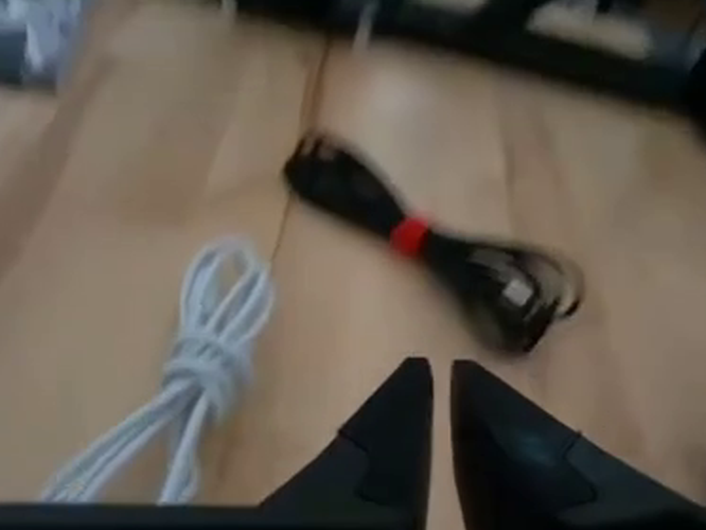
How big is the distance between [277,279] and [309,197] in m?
0.064

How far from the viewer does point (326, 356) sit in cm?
28.1

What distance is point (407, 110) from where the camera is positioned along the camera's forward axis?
1.484ft

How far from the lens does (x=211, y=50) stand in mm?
459

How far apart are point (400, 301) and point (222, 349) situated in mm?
110

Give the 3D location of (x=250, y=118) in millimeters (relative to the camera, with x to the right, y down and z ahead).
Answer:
(-66, -95, 408)

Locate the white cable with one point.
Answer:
(192, 387)

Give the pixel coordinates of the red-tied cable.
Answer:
(428, 250)

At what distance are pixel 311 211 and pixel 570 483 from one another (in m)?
0.297

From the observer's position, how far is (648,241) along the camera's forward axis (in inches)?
15.58

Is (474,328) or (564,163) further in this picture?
(564,163)

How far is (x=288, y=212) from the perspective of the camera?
1.141ft

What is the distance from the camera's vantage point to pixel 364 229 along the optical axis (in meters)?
0.342

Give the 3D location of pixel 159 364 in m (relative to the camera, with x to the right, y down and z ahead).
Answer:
(-0.082, 0.042, 0.265)

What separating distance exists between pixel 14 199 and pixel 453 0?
426 millimetres

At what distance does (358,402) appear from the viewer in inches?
10.55

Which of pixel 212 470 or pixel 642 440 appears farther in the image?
pixel 642 440

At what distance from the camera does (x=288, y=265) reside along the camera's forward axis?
0.318m

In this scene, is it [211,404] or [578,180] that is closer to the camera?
[211,404]
